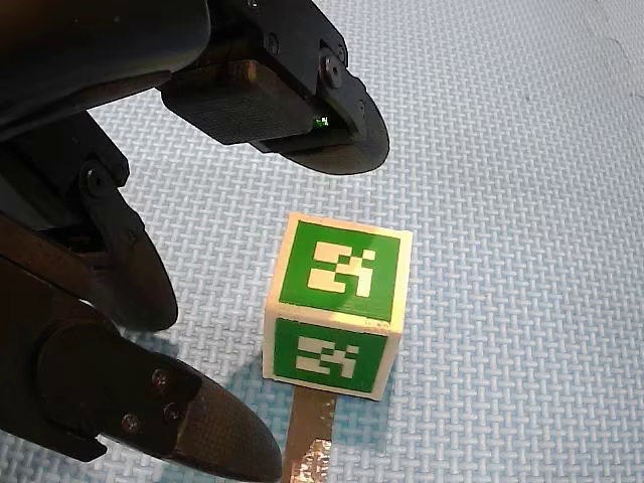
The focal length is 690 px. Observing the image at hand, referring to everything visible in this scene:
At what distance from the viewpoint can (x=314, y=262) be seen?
0.608ft

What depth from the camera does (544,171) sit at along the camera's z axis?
0.835 ft

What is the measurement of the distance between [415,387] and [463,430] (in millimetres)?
20

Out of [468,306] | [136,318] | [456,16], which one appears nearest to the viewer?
[136,318]

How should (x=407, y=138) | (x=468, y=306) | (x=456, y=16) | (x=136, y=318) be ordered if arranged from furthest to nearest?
(x=456, y=16) > (x=407, y=138) > (x=468, y=306) > (x=136, y=318)

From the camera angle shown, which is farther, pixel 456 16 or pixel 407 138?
pixel 456 16

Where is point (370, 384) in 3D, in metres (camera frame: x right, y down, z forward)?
(0.028, 0.029, 0.191)

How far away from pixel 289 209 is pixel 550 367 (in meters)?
0.104

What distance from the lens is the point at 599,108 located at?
0.932 feet

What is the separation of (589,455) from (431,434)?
0.052 m

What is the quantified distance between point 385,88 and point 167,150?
99 millimetres

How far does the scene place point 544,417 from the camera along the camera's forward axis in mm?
188

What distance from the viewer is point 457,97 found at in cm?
28.2

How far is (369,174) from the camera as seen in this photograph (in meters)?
0.250

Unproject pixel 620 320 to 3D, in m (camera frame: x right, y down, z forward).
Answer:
(0.122, 0.014, 0.210)

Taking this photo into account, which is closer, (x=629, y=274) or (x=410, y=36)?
(x=629, y=274)

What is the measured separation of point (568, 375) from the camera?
0.647ft

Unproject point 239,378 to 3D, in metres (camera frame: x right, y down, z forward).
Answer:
(-0.009, 0.028, 0.198)

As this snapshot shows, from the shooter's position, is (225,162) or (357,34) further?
(357,34)

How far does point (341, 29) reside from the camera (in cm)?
31.4

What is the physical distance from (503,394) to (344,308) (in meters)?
0.060

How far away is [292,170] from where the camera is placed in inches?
9.84
